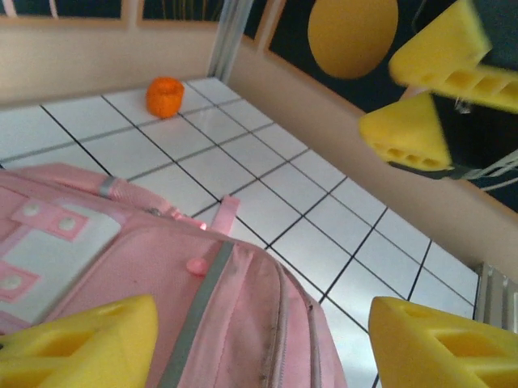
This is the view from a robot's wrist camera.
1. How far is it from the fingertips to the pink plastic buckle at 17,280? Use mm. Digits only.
216
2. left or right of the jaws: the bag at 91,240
left
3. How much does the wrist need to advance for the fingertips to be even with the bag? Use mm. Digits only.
152
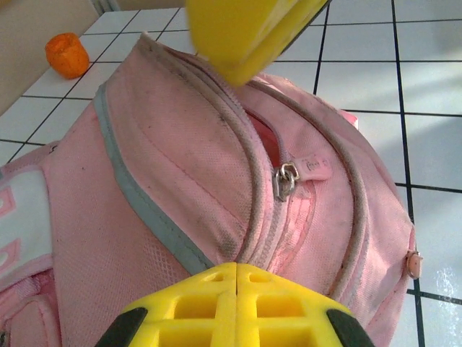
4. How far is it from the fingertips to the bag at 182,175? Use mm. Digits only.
52
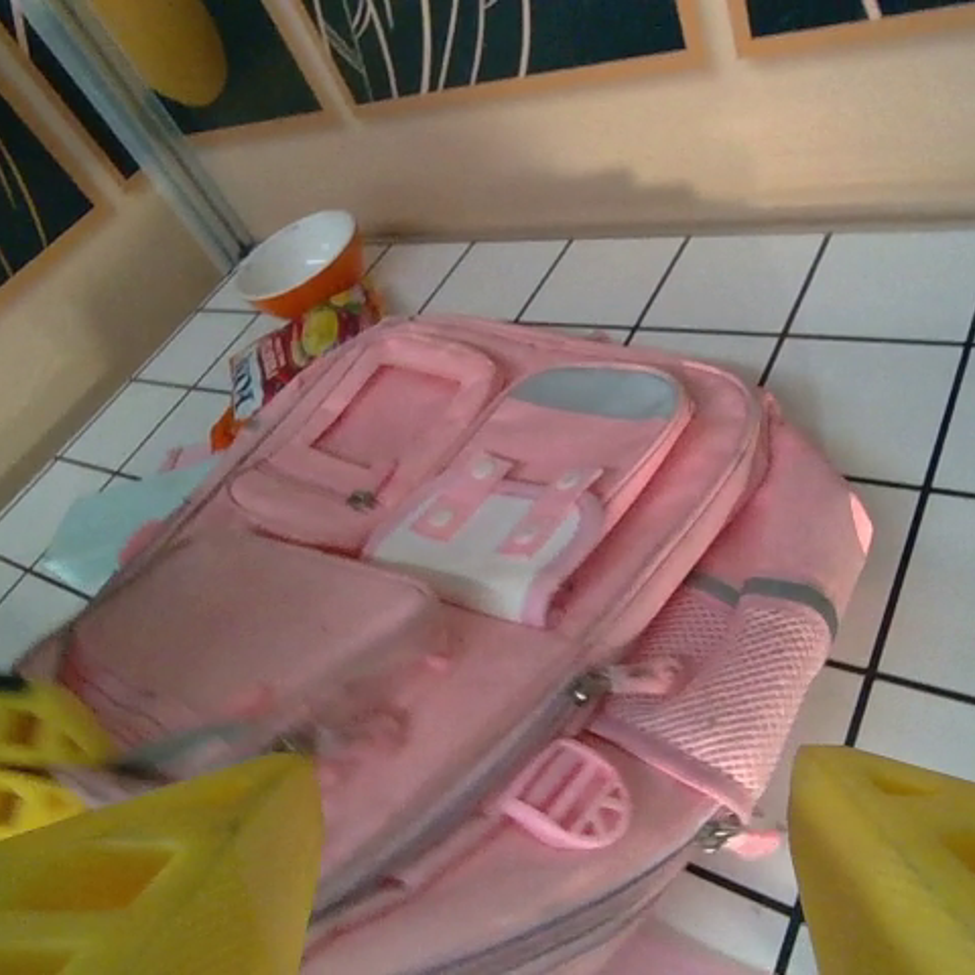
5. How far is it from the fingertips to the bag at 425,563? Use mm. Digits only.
278
